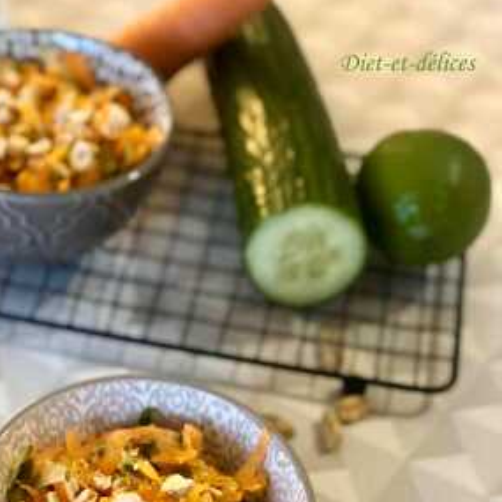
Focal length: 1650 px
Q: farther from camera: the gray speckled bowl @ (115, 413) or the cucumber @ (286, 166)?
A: cucumber
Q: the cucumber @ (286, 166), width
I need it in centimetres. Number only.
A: 5.0
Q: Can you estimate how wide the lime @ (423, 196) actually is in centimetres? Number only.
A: 5.8
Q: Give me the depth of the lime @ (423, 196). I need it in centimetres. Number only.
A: 71.5
